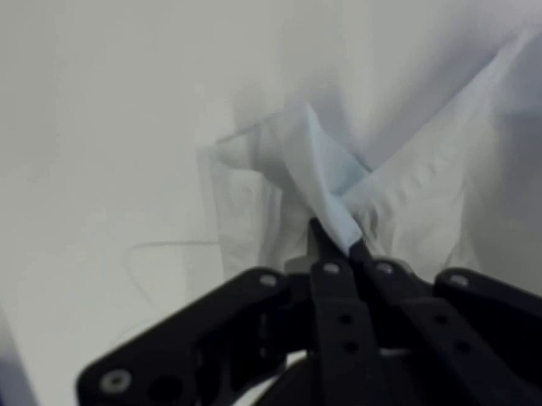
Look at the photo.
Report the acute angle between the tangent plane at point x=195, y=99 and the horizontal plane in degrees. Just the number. 0
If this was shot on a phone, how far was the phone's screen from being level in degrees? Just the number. 17
